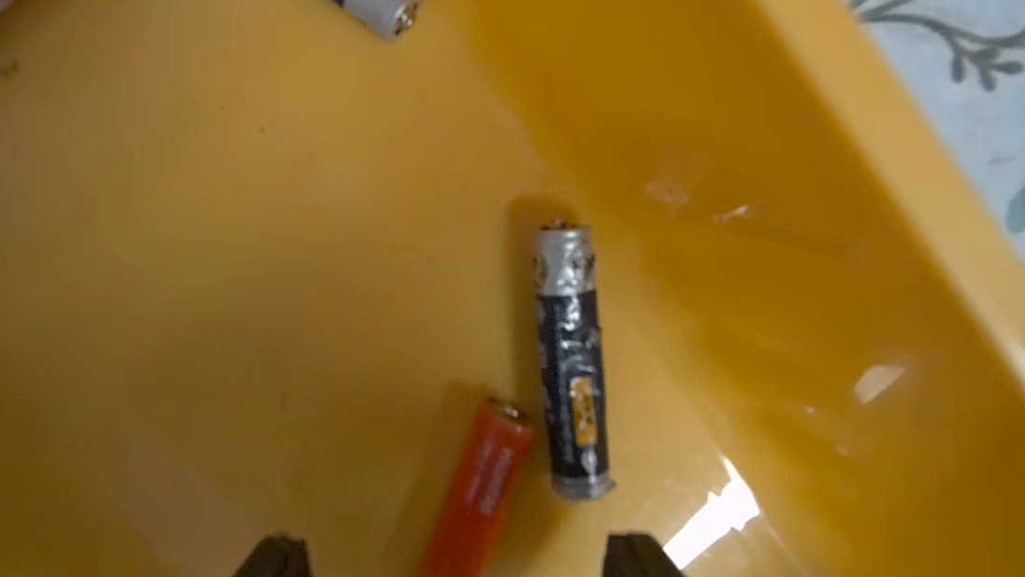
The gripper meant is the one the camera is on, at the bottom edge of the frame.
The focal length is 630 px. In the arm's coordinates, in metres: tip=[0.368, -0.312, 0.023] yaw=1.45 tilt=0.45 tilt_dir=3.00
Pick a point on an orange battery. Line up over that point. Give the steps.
Orange battery: pixel (499, 442)
Going straight down, the gripper lands at: (473, 550)
Offset right in the image: about 0.004 m
Offset up in the image: about 0.016 m
Image right, in the arm's axes = (cos(yaw), sin(yaw)) = (cos(1.45), sin(1.45)) = (0.121, 0.993)
Image up, in the arm's axes = (-sin(yaw), cos(yaw)) = (-0.993, 0.121)
Move = offset right * image right + offset up * image up = 0.004 * (0.121, 0.993) + 0.016 * (-0.993, 0.121) = (-0.015, 0.006) m
New position = tip + move = (0.368, -0.312) + (-0.015, 0.006) = (0.353, -0.306) m
Length of the move = sqrt((-0.015)^2 + 0.006^2) = 0.016 m
Lined up before the move (within 0.02 m)? 0.016 < 0.02, so yes
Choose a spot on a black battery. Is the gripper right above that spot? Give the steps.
Black battery: pixel (561, 244)
Going straight down, the gripper lands at: (473, 550)
Offset right in the image: about 0.014 m
Offset up in the image: about 0.045 m
Image right, in the arm's axes = (cos(yaw), sin(yaw)) = (cos(1.45), sin(1.45)) = (0.121, 0.993)
Image up, in the arm's axes = (-sin(yaw), cos(yaw)) = (-0.993, 0.121)
Move = offset right * image right + offset up * image up = 0.014 * (0.121, 0.993) + 0.045 * (-0.993, 0.121) = (-0.043, 0.019) m
New position = tip + move = (0.368, -0.312) + (-0.043, 0.019) = (0.325, -0.293) m
Length of the move = sqrt((-0.043)^2 + 0.019^2) = 0.047 m
Lined up (within 0.02 m)? 0.047 >= 0.02, so no
